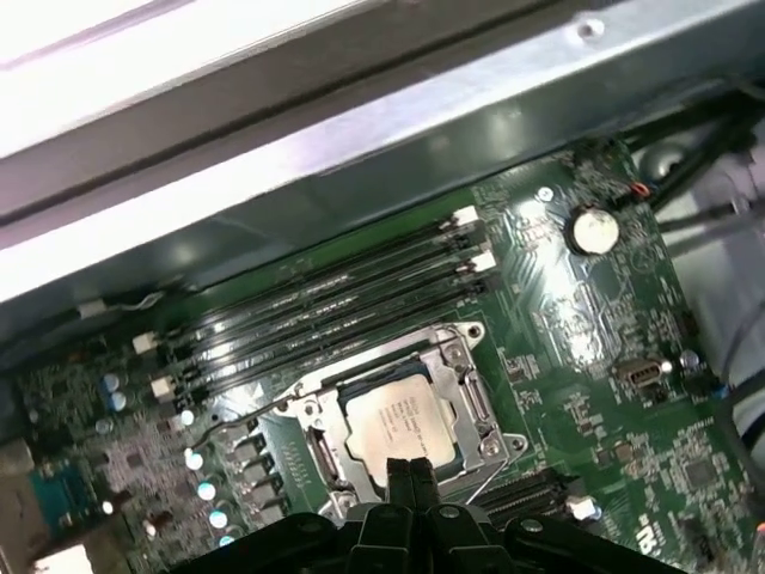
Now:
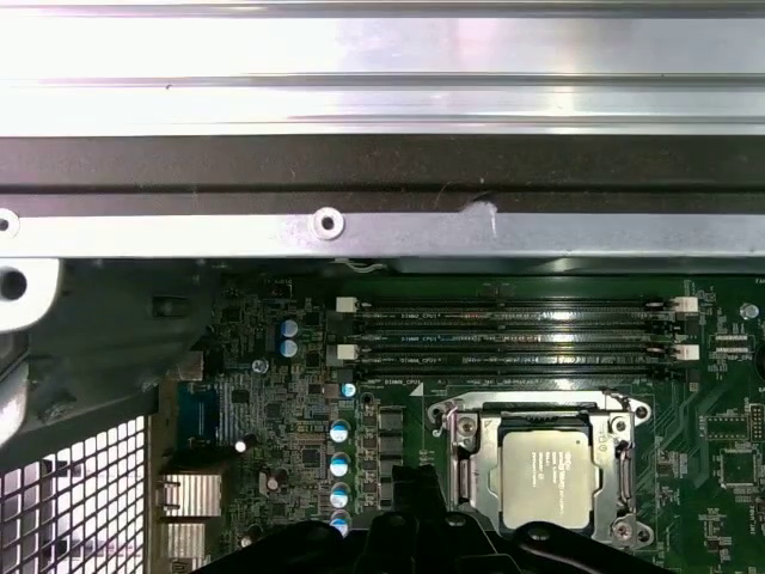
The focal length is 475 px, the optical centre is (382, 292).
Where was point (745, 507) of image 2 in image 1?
[604, 382]
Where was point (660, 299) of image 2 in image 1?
[449, 217]
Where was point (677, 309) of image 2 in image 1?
[458, 223]
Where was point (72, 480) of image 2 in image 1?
out of view
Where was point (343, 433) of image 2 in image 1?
[198, 459]
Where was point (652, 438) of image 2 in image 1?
[494, 352]
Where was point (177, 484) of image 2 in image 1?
[46, 568]
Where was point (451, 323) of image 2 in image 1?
[263, 317]
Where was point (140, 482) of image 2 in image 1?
out of view
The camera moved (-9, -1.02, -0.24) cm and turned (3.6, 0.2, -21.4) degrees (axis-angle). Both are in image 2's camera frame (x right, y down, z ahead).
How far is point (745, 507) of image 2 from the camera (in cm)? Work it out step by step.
In image 1: (604, 382)
Lens distortion: small
With the camera's turn undone = (604, 382) rotated by (-3.6, -0.2, 21.4) degrees = (552, 489)
Shift in x = 552 - 745 = -193 px
Pixels from centre = 552 - 382 = 170 px
Depth = (focal length * move right - pixels from centre * move ahead) / shift = (475 * (-9) - 170 * (-0.24)) / (-193) = (-4275 - (-40.8)) / (-193) = -4234.2 / (-193) = 21.9 cm
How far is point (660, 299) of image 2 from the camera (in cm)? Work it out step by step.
In image 1: (449, 217)
Lens distortion: small
With the camera's turn undone = (449, 217) rotated by (-3.6, -0.2, 21.4) degrees = (464, 276)
Shift in x = 464 - 660 = -196 px
Pixels from centre = 464 - 382 = 82 px
Depth = (focal length * move right - pixels from centre * move ahead) / shift = (475 * (-9) - 82 * (-0.24)) / (-196) = (-4275 - (-19.68)) / (-196) = -4255.32 / (-196) = 21.7 cm
